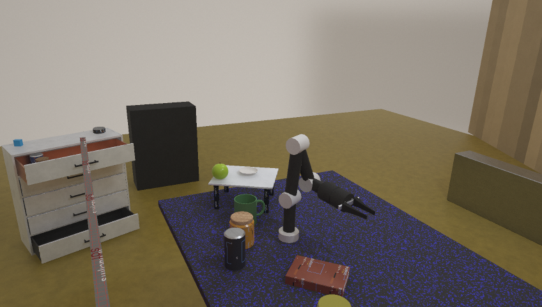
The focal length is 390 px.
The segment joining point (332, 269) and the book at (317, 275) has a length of 0.06 metres.
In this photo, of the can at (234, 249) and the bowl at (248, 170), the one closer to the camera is the can.
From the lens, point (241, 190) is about 1.80 metres away.
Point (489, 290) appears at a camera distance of 1.15 metres.
